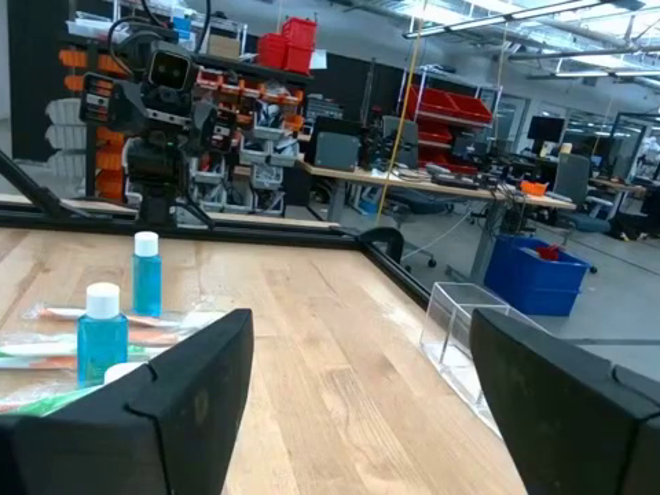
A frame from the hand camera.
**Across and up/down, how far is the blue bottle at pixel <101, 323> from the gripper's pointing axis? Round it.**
7 inches left; 4 inches down.

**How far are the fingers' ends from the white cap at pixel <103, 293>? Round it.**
11 inches.

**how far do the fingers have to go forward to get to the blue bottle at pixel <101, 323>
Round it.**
7 inches.

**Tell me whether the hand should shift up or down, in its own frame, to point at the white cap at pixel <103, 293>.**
Down.

